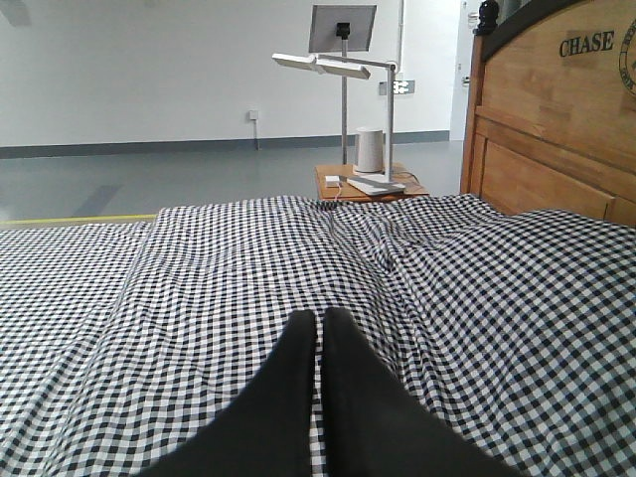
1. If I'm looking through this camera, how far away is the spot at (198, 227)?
Close to 1344 mm.
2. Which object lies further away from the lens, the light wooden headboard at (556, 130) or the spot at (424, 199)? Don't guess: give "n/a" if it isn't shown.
The spot at (424, 199), I'd say.
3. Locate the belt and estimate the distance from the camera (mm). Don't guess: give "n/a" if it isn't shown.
n/a
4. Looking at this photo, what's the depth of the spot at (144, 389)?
Its depth is about 696 mm.
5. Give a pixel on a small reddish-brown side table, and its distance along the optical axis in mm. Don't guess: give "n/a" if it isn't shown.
(344, 196), 1819 mm
